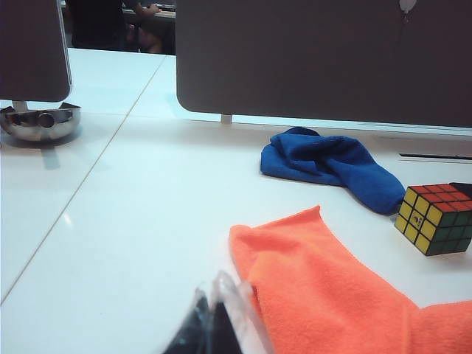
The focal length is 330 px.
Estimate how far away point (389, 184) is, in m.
0.455
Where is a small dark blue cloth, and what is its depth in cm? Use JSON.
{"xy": [300, 155], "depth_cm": 51.1}
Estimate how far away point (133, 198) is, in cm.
42.0
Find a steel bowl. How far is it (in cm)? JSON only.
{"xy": [48, 125], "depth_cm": 51.3}
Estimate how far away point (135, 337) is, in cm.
25.5
